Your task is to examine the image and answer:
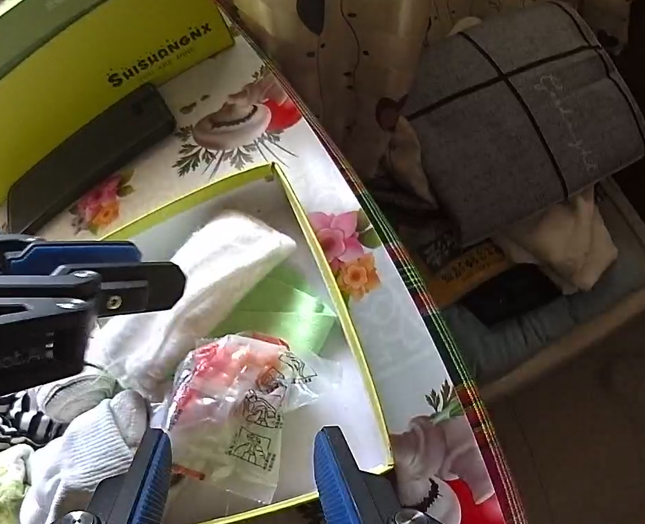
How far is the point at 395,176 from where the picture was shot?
0.447 m

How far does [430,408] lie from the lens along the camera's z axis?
171 millimetres

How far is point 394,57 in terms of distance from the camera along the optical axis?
0.334 meters

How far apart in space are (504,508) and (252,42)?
1.218 feet

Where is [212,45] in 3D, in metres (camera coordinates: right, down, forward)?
(-0.084, -0.189, 0.323)

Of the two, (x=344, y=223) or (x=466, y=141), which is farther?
(x=466, y=141)

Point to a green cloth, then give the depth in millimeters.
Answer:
(288,305), 198 millimeters

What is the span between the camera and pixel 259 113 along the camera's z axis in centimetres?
27.8

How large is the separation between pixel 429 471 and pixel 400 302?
3.00 inches

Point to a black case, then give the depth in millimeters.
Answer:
(95, 150), 288 millimeters

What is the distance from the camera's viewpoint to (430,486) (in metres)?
0.159

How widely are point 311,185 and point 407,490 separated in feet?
0.533

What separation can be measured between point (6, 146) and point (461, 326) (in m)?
0.501

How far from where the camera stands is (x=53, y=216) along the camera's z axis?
0.905 feet

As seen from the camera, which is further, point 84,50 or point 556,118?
point 556,118

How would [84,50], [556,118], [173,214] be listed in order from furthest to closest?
[556,118] → [84,50] → [173,214]

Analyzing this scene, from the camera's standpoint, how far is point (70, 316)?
8.3cm

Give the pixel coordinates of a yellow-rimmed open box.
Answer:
(356, 358)

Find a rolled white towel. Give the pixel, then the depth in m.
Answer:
(219, 268), 0.189 m

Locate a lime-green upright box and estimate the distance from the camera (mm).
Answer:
(75, 66), 267 mm

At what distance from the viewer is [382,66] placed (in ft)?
1.149

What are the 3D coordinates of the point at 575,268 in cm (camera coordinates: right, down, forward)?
(30.7, -0.5, 44.9)
